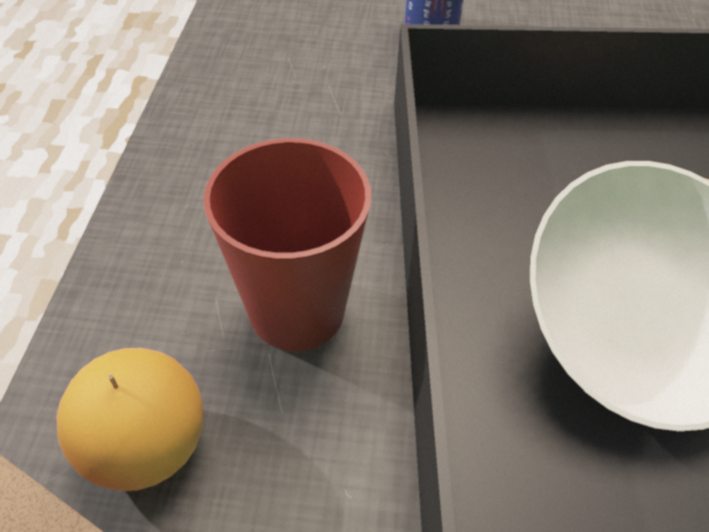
Which has the larger depth value, the surface at column 498, row 43 or the surface at column 665, row 363? The surface at column 498, row 43 is farther.
Which has the larger depth value, the surface at column 552, row 211 or the surface at column 484, row 161? The surface at column 484, row 161 is farther.
Which has the larger depth value, the bowl near column 630, row 290 or the surface at column 550, row 64? The surface at column 550, row 64 is farther.
